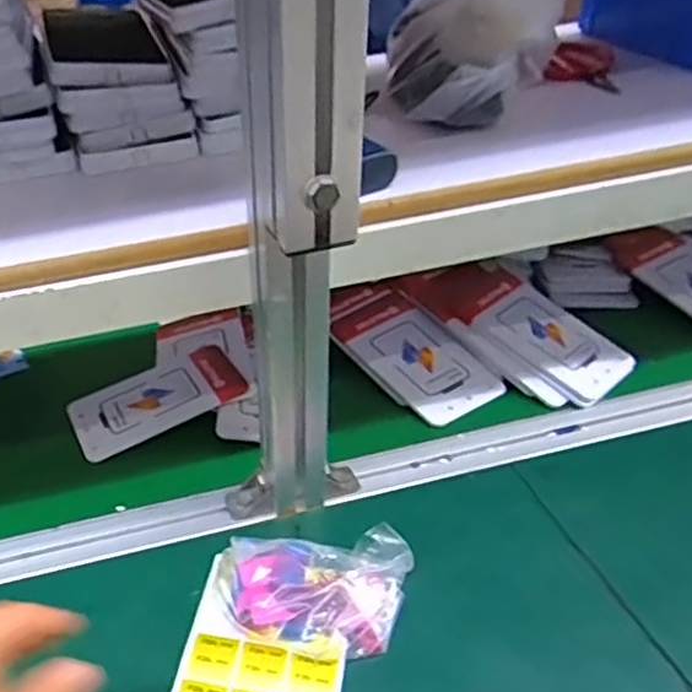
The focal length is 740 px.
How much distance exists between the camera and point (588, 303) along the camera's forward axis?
86.2cm

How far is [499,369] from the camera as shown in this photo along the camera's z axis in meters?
0.714

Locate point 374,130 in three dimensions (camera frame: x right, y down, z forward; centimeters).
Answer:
(1.7, -17.0, 63.8)

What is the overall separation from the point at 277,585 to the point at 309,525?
0.075 metres

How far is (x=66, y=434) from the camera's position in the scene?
2.053 ft

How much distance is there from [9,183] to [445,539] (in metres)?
0.419

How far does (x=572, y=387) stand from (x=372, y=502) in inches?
9.13

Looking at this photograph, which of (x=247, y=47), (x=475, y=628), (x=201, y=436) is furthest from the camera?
(x=201, y=436)

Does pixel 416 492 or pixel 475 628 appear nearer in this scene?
pixel 475 628

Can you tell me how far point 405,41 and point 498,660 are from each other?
1.548 feet

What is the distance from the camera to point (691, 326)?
0.805m

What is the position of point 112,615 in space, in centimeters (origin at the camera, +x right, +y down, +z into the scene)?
(-16.5, 19.1, 48.0)

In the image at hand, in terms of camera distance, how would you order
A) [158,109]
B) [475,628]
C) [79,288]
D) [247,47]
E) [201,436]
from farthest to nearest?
1. [201,436]
2. [158,109]
3. [475,628]
4. [79,288]
5. [247,47]

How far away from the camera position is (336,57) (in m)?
0.351

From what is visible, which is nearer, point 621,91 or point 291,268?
point 291,268

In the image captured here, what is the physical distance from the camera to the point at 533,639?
0.501 meters

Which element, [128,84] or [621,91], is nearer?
[128,84]

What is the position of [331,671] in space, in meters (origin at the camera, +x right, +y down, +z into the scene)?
(-0.010, 0.210, 0.454)

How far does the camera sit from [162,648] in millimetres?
459

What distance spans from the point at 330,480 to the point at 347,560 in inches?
3.06

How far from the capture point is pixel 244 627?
46.9 centimetres

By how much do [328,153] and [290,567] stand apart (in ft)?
0.932

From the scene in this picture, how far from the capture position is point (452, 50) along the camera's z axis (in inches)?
23.83
